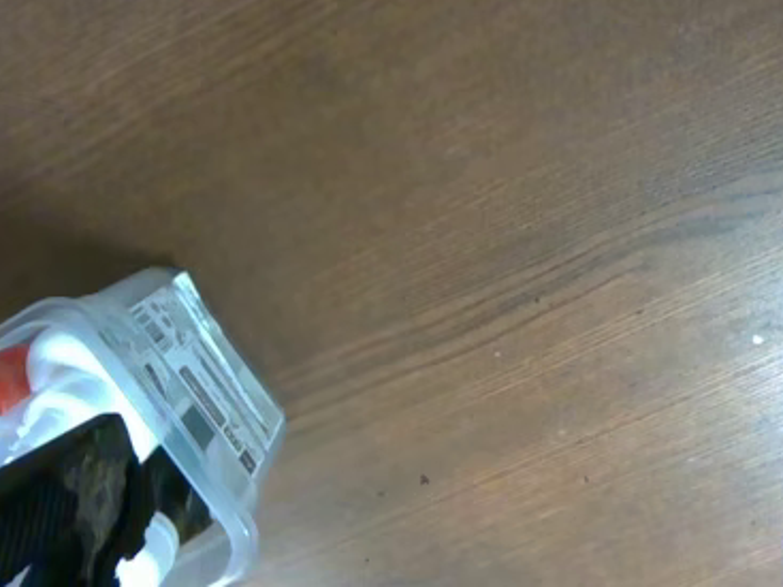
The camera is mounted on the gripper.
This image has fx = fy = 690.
- the container near column 158, row 355 left or right of hand: left
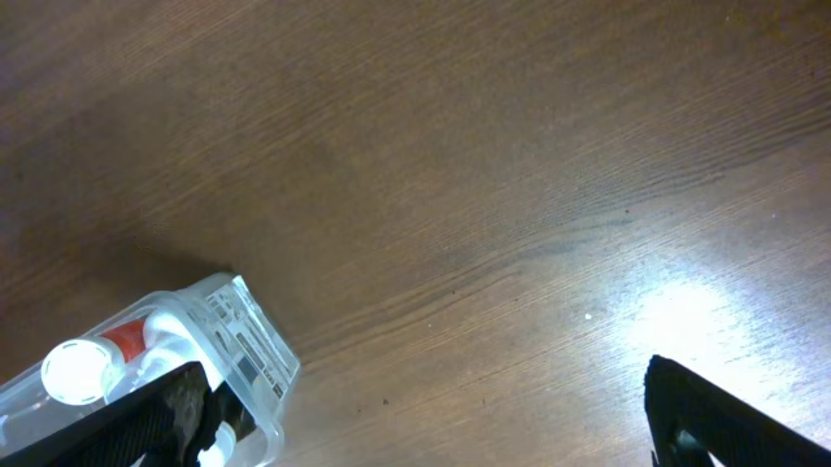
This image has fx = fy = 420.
- the container near column 214, row 306 left or right of hand: left
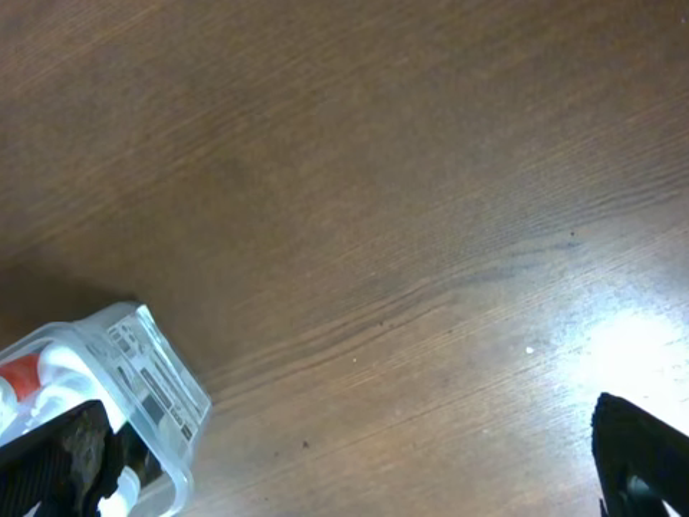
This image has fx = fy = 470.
- the container near column 116, row 342 left or right of hand: left
